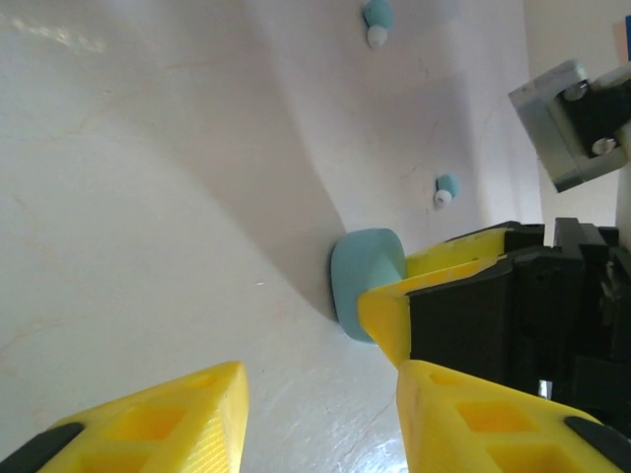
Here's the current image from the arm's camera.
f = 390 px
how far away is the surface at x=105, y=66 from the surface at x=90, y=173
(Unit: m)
0.035 m
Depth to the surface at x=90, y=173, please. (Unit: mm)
114 mm
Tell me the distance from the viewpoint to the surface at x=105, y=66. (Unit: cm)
12.0 cm
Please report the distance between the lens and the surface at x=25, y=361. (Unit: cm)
9.9 cm
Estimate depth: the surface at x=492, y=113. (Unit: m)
0.445 m
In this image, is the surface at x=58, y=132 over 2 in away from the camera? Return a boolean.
True
